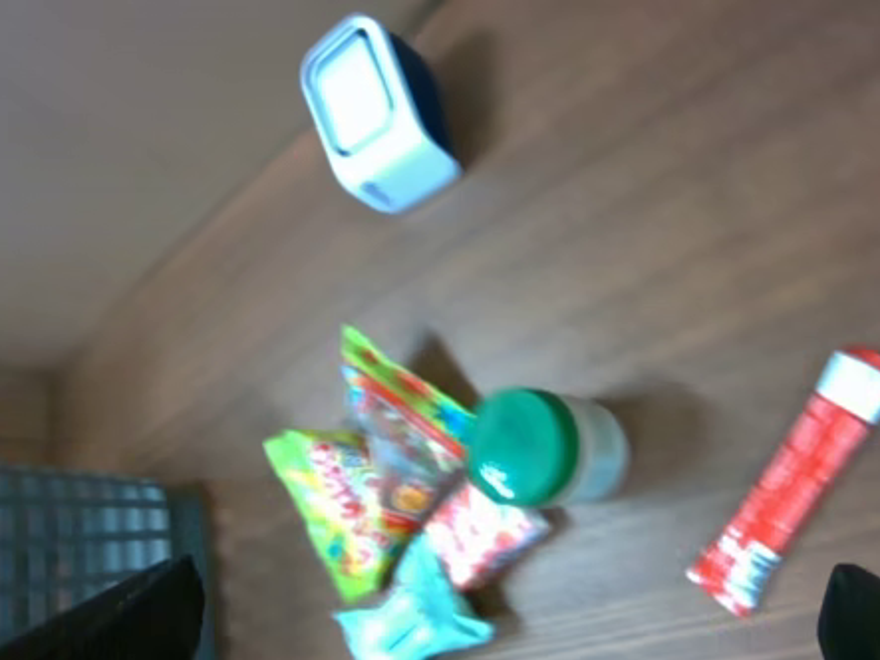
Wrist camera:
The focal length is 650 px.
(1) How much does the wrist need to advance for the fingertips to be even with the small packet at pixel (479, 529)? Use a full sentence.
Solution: Looking down the gripper's axis, the fingertips are behind the small packet at pixel (479, 529) by 0.265 m.
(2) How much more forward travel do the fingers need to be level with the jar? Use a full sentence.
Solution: Only counting the approach direction, the jar is forward of the fingertip plane by 0.219 m.
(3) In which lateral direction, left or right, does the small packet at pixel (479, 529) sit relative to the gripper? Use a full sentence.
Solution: Relative to the end effector, the small packet at pixel (479, 529) falls on the left.
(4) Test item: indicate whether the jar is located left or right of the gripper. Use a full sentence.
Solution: Relative to the gripper, the jar is on the right.
